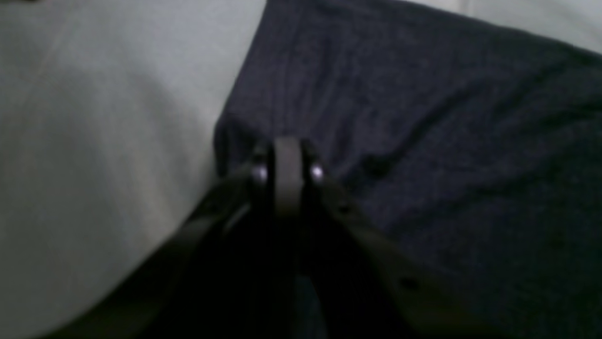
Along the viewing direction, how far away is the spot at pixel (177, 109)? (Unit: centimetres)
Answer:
17.8 centimetres
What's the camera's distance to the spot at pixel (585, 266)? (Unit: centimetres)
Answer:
15.9 centimetres
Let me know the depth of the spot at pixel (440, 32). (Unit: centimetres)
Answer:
21.4 centimetres
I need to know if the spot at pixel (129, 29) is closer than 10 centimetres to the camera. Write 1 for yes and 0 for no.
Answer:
0
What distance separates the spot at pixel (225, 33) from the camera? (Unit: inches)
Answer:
8.0 inches
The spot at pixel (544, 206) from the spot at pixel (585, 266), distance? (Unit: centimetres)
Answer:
3.2 centimetres
